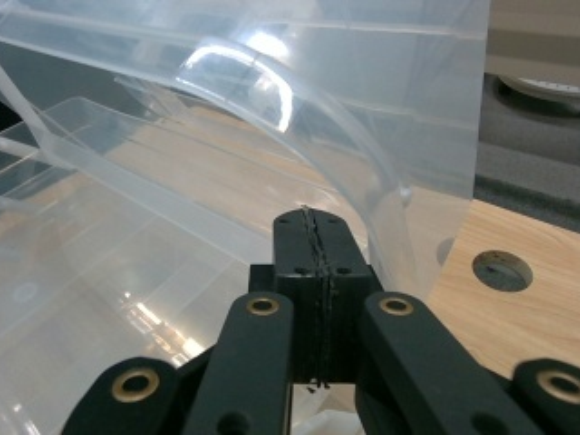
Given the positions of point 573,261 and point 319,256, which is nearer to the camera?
point 319,256

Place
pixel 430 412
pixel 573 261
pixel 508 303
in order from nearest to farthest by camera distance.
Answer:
pixel 430 412, pixel 508 303, pixel 573 261

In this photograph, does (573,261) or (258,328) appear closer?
(258,328)

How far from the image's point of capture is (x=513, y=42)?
46.35 inches

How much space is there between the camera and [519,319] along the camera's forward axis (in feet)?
1.087

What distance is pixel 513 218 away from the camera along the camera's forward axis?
1.368 feet

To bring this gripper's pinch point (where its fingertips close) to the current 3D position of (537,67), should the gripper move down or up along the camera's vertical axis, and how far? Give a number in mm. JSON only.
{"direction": "up", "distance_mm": 444}

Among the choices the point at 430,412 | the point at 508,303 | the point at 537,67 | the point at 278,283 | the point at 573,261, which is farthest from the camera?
the point at 537,67

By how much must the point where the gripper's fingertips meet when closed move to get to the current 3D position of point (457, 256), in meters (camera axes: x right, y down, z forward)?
(0.158, 0.031, 0.276)

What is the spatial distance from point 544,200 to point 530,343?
1.162 meters

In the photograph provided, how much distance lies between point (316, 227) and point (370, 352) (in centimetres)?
5.5

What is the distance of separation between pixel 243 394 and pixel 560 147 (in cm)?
174.9

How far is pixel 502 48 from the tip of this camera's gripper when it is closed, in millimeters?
1363

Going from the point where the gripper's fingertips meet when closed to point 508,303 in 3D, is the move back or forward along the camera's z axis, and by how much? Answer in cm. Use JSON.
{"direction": "forward", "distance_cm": 23.1}

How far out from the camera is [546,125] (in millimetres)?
1577

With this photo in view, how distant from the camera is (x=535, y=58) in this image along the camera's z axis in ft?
3.824

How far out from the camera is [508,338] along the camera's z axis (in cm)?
32.1

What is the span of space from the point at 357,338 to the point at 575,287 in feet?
1.163

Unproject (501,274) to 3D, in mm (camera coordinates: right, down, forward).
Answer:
(194, 53, 369)

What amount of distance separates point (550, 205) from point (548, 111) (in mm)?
607

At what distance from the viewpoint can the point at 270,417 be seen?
1.86 inches

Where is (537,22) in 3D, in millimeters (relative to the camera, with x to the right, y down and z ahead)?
(685, -541, 1116)

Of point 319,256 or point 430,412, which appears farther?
point 319,256

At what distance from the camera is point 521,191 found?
132.4 centimetres

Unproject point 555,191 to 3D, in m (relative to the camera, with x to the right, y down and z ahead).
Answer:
(0.858, -0.085, 1.305)

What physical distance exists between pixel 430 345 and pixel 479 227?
39.0cm

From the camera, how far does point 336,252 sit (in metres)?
0.094
